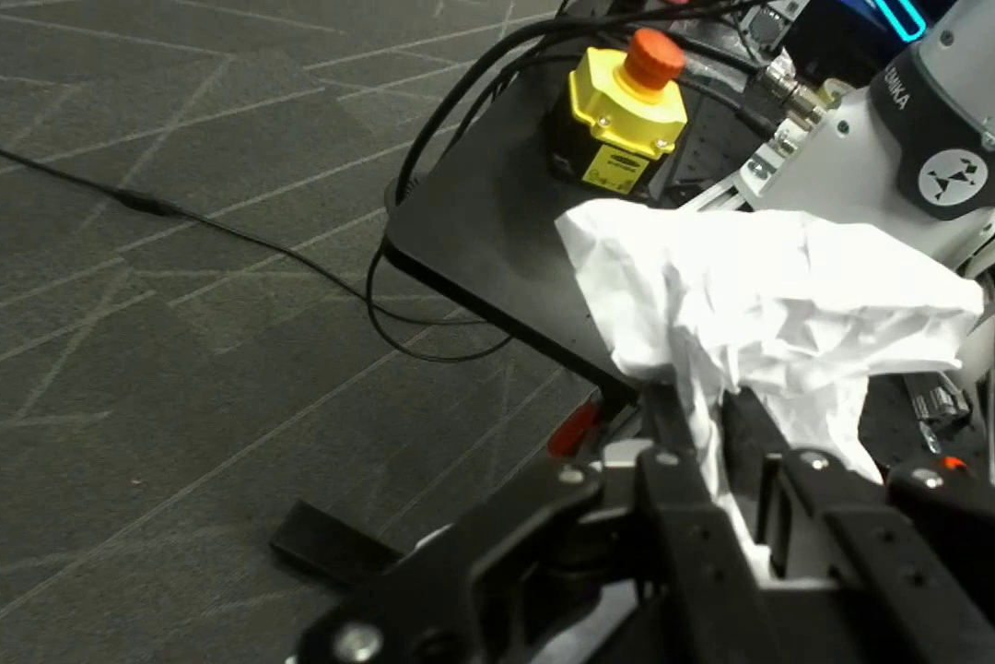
**Question:** To pick up the red button at (653, 56), how wide is it across? Round it. Reply in plain English.
**Answer:** 4 centimeters wide.

**Question:** Please tell me the depth of the red button at (653, 56) as seen from the camera. Round it. Reply in plain English.
**Answer:** Maybe 44 centimeters.

**Question:** If I drew a straight line from the yellow box at (630, 120) to the red button at (653, 56), how long would it be? Round it. Reply in plain English.
**Answer:** My estimate is 4 centimeters.

**Question:** Work out how far the platform at (502, 259) is from the camera's viewpoint. Round it. Reply in plain English.
**Answer:** Roughly 42 centimeters from the viewpoint.

**Question:** Quick one: depth of the yellow box at (630, 120)? Round it. Reply in plain English.
**Answer:** Maybe 45 centimeters.

